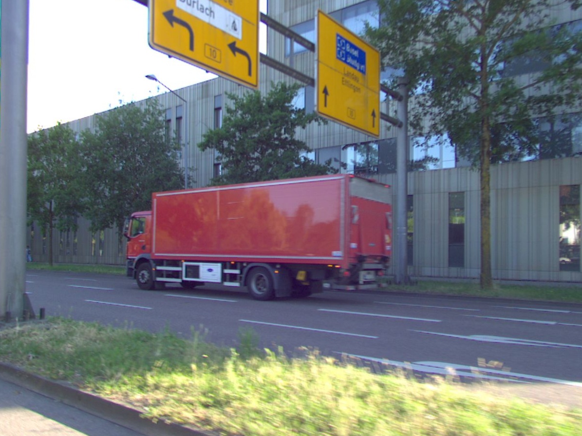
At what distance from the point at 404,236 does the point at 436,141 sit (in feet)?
31.0

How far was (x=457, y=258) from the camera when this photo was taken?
79.9 feet

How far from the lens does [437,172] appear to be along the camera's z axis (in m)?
25.2

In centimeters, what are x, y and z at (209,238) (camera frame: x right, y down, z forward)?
(-258, 64, 1524)

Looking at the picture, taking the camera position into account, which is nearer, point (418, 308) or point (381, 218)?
point (381, 218)

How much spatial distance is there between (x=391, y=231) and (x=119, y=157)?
20.0 m

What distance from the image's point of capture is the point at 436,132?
2103 cm

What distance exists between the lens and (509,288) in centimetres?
1872

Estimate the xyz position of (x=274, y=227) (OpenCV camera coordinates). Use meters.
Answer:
(-0.47, 0.27, 13.79)

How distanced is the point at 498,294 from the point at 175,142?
2168cm

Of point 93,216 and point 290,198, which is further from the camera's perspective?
point 93,216

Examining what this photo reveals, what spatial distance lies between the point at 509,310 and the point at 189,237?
969cm

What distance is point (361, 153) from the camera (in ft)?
93.0

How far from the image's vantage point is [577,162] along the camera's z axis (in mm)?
21686

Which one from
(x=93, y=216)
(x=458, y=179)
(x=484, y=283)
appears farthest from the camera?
(x=93, y=216)

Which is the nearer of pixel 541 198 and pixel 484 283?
pixel 484 283

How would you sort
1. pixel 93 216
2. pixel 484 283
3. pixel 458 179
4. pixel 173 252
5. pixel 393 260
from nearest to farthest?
1. pixel 393 260
2. pixel 173 252
3. pixel 484 283
4. pixel 458 179
5. pixel 93 216

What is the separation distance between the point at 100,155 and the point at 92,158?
5.39ft

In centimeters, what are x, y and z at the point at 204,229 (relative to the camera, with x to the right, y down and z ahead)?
(-278, 38, 1545)

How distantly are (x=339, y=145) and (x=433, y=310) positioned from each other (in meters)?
17.2

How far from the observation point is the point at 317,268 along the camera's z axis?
45.1ft

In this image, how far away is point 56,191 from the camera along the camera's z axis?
34.2 metres

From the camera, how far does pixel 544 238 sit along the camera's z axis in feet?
72.9
